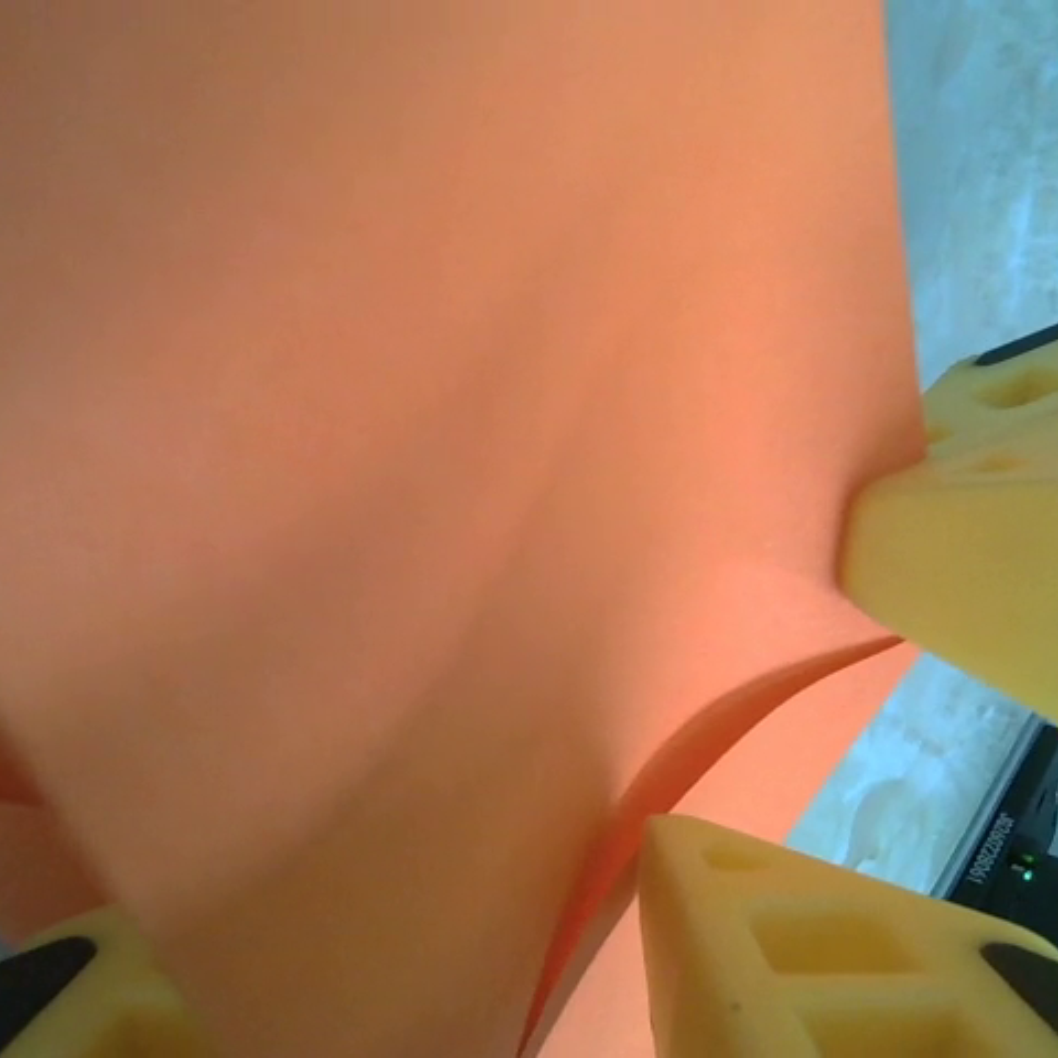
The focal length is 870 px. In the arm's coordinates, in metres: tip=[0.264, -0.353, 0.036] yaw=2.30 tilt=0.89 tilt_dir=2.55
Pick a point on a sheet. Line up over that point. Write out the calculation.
Sheet: pixel (391, 441)
Spot straight below the gripper: (537, 853)
Offset right in the image ~ -0.023 m
Offset up in the image ~ 0.048 m
Image right, in the arm's axes = (cos(yaw), sin(yaw)) = (cos(2.30), sin(2.30)) = (-0.666, 0.746)
Image up, in the arm's axes = (-sin(yaw), cos(yaw)) = (-0.746, -0.666)
Move = offset right * image right + offset up * image up = -0.023 * (-0.666, 0.746) + 0.048 * (-0.746, -0.666) = (-0.020, -0.049) m
Goal = tip + move = (0.264, -0.353) + (-0.020, -0.049) = (0.244, -0.402) m
Length of the move = sqrt((-0.020)**2 + (-0.049)**2) = 0.053 m
Lined up before moving (within 0.02 m)? 0.053 >= 0.02, so no
